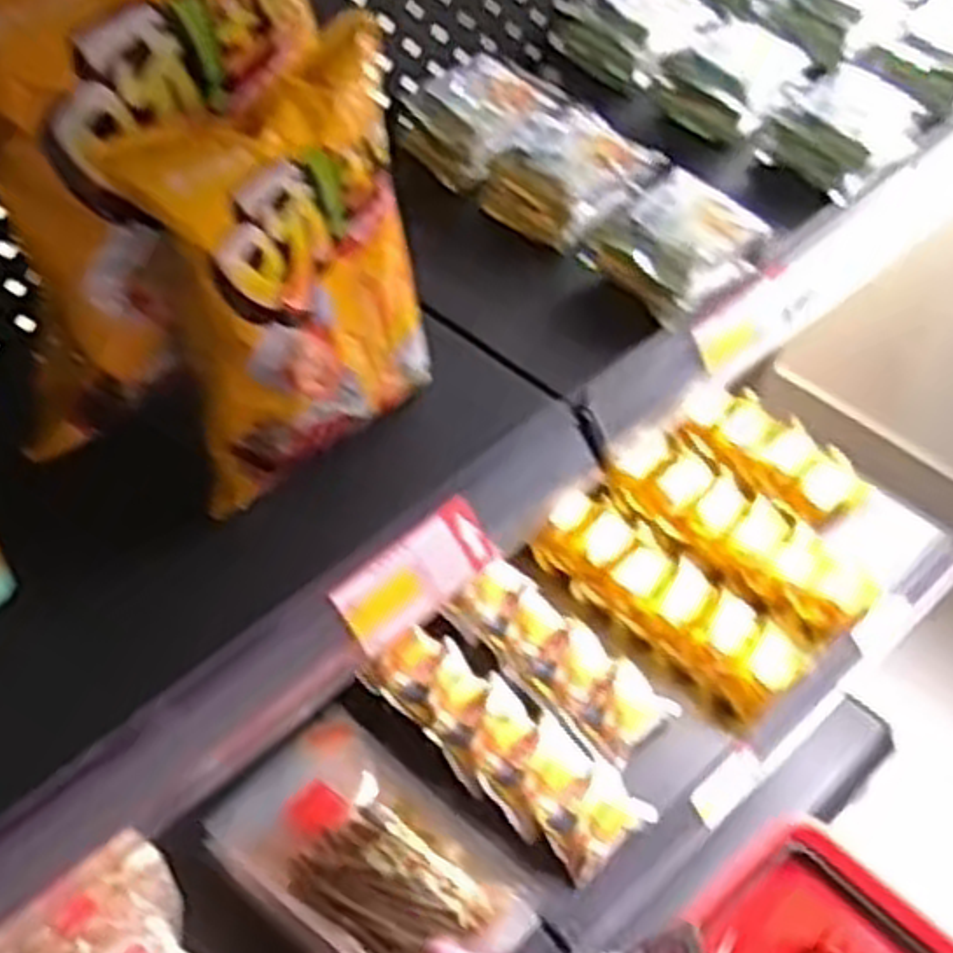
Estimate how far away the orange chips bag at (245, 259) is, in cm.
58.0
